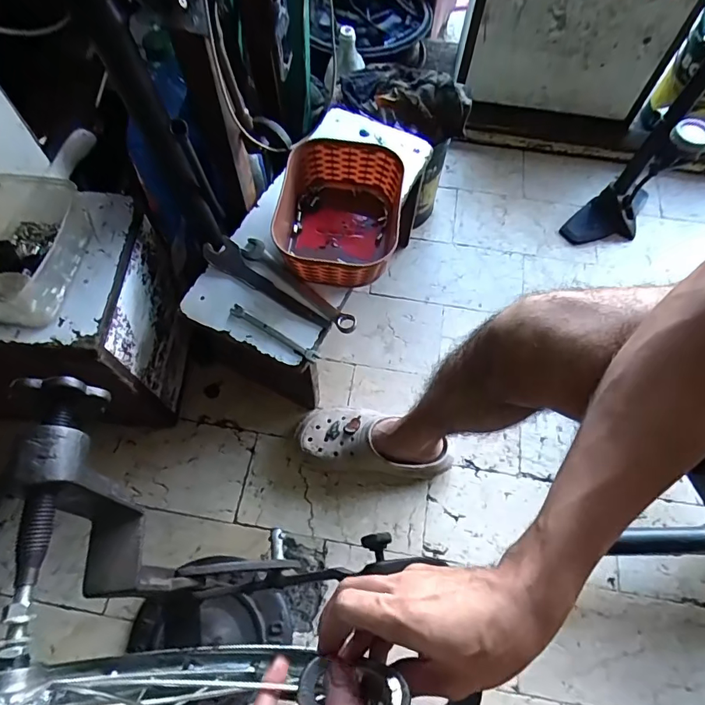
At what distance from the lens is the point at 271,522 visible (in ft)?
2.409

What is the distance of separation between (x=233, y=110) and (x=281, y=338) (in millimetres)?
272

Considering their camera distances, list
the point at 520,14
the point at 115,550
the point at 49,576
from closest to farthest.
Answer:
the point at 115,550 < the point at 49,576 < the point at 520,14

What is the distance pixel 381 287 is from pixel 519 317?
0.583 meters

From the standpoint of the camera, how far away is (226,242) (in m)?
0.646

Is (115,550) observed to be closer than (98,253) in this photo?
Yes

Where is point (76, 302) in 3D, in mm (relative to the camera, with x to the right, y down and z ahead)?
(-325, -59, 547)

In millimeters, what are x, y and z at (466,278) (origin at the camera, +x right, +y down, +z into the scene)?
(229, -148, 933)

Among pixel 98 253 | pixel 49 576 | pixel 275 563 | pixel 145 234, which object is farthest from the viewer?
pixel 49 576

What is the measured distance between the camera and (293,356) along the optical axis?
0.591 meters

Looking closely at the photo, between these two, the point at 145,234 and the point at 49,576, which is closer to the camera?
the point at 145,234

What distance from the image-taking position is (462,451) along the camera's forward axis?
31.06 inches

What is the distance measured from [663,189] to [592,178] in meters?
0.161

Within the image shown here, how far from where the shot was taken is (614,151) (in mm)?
1051

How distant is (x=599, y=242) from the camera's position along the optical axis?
976 mm

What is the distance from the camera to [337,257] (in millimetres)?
654

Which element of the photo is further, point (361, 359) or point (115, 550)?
point (361, 359)

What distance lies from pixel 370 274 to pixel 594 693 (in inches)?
25.96

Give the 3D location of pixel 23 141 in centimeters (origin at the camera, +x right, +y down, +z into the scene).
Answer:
(-41.6, -26.7, 58.8)

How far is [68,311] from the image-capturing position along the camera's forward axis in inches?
21.29

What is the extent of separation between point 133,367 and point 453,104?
639mm

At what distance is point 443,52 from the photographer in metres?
1.294

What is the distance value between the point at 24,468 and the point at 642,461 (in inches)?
14.68
